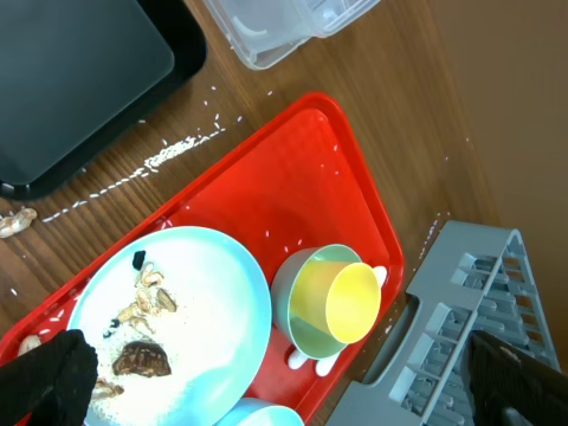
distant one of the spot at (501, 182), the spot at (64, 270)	spot at (501, 182)
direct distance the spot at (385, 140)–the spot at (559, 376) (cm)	47.4
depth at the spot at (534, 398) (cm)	6.9
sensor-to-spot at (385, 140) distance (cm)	51.7
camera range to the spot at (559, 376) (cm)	6.9
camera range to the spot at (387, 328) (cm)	54.2
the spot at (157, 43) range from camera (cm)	31.3
